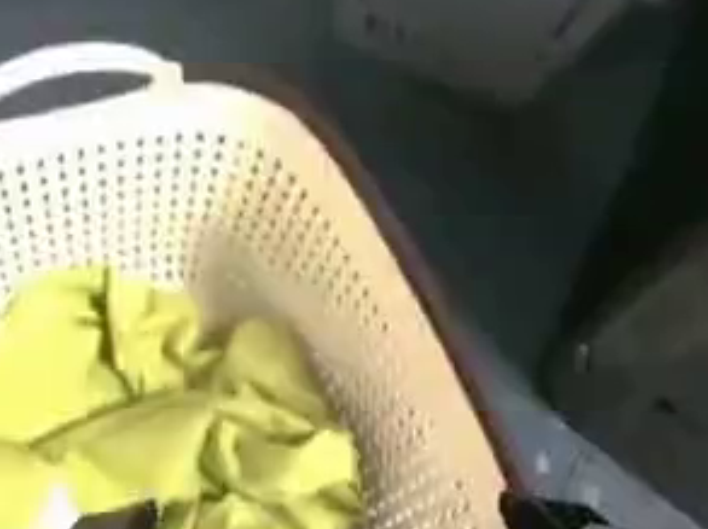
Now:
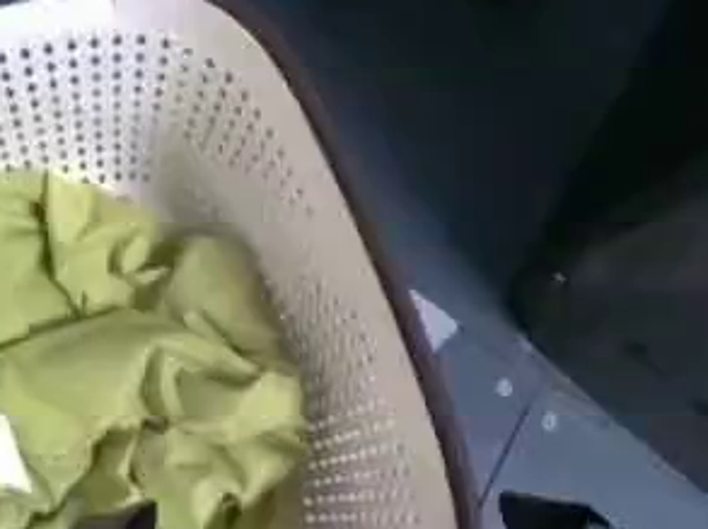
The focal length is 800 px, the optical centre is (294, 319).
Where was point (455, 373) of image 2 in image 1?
hidden
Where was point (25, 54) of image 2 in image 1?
[100, 149]
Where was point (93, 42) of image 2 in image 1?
[158, 139]
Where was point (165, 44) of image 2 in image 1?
[221, 140]
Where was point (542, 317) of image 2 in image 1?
[570, 394]
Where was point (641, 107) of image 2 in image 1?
[636, 204]
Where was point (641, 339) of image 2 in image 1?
[669, 396]
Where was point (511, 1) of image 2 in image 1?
[507, 122]
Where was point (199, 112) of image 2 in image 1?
[247, 202]
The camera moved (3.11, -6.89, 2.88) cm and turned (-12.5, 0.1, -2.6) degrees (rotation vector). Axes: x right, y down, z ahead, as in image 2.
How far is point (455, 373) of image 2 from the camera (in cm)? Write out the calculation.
Match in image 1: hidden, so can't triangulate
Depth by eye ~ 60.0 cm
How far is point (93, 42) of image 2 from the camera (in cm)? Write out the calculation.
Match in image 1: (158, 139)
Lens distortion: small
With the camera's turn undone = (158, 139) rotated by (12.5, -0.1, 2.6) degrees = (159, -64)
Disparity in y = -64 - 42 = -106 px
Pixels from centre = -64 - 319 = -383 px
Depth = (focal length * move down - pixels from centre * move ahead) / disparity = (800 * (-6.89) - (-383) * 2.88) / (-106) = (-5512 - (-1103.04)) / (-106) = -4408.96 / (-106) = 41.6 cm
